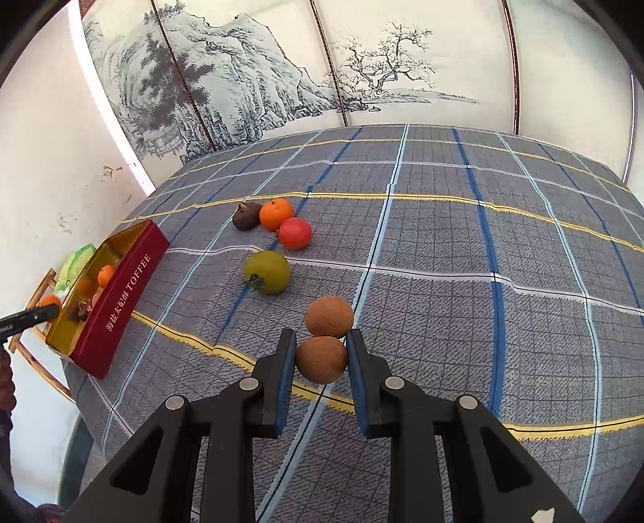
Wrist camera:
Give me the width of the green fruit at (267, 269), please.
1.5 inches
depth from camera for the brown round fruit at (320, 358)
4.2 inches
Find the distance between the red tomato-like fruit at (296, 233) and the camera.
8.9 inches
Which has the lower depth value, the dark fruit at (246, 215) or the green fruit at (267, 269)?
the green fruit
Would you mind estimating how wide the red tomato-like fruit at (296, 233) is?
1.3 inches
